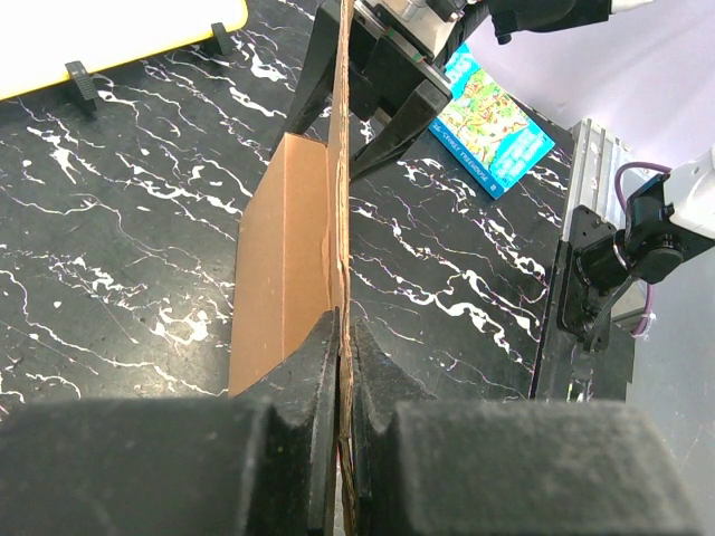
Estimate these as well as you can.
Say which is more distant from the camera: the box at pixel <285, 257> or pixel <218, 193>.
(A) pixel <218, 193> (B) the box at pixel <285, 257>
(A)
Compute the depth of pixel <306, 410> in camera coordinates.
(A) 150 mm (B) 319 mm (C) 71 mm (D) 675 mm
(C)
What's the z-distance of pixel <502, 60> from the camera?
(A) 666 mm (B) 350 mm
(A)
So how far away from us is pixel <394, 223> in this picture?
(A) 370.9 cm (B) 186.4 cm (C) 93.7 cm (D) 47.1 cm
(D)
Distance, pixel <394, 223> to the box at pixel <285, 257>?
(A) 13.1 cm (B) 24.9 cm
(B)
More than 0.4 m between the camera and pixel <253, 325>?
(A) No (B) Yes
(A)
